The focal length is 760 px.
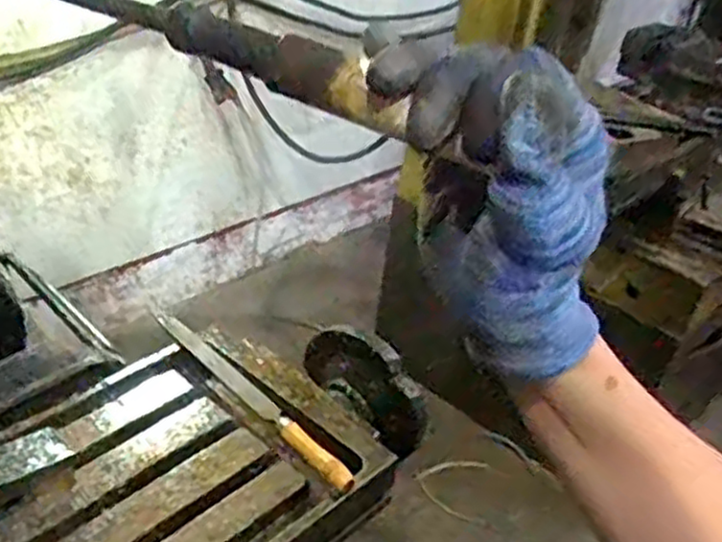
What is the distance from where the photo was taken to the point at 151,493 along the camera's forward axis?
57.0 centimetres

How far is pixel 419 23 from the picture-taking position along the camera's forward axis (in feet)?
6.244

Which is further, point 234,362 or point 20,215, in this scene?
point 20,215

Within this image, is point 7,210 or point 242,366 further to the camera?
point 7,210

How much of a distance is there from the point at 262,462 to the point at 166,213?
1.566 m

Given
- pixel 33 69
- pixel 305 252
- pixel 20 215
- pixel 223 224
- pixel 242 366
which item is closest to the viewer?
pixel 242 366

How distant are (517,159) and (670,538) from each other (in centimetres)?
21.2

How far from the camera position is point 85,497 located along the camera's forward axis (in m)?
0.557

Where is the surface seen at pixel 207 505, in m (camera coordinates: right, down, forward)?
(-0.119, 0.181, 0.569)

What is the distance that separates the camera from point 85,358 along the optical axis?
675 mm

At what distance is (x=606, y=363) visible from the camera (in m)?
0.322

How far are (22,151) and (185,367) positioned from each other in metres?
1.212

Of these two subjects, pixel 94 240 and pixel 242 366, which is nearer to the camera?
pixel 242 366

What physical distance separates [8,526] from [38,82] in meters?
1.320

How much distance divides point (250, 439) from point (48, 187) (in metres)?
1.366

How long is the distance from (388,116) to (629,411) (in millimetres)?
164

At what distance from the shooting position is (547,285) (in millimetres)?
283

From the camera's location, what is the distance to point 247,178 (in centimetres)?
222.9

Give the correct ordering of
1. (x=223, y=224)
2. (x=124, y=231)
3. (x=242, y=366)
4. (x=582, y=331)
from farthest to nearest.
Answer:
(x=223, y=224) → (x=124, y=231) → (x=242, y=366) → (x=582, y=331)

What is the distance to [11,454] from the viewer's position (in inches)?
21.00

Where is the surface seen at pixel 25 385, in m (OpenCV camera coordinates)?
(-0.288, 0.098, 0.629)

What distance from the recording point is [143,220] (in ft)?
6.629

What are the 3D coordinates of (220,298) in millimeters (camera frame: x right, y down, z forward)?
(-450, 90, 2387)
